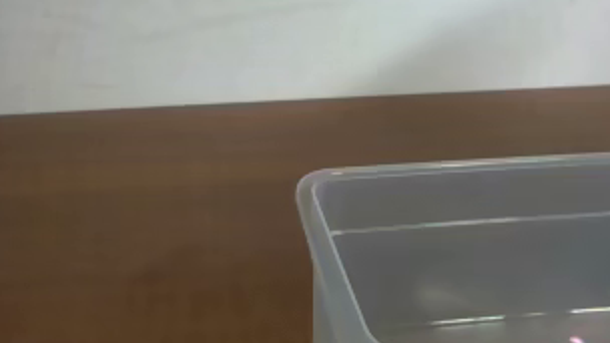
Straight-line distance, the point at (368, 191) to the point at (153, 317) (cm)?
14.3 centimeters

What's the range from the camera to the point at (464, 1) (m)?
0.631 meters

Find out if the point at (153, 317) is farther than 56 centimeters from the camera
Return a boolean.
false

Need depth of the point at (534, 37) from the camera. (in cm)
66.4 centimeters

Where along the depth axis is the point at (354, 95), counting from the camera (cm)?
65.2 centimeters

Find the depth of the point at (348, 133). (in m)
0.578 meters

